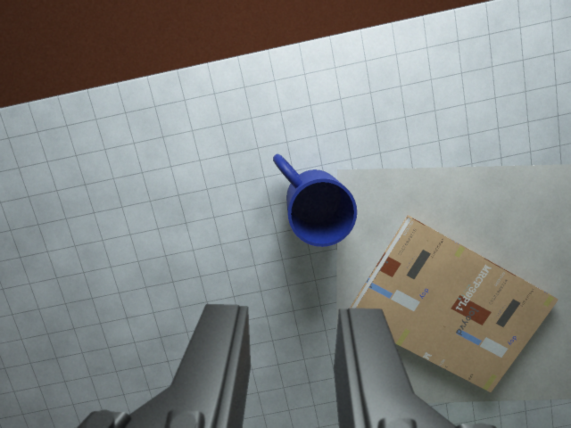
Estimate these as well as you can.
* **the mug seen at [318, 205] distance from viewpoint (millimetres):** 468
* **the spot at [237, 43] to the book seen at [453, 304] depth separation (millimetres):** 781
* **depth to the spot at [430, 59] (millimetres):** 440
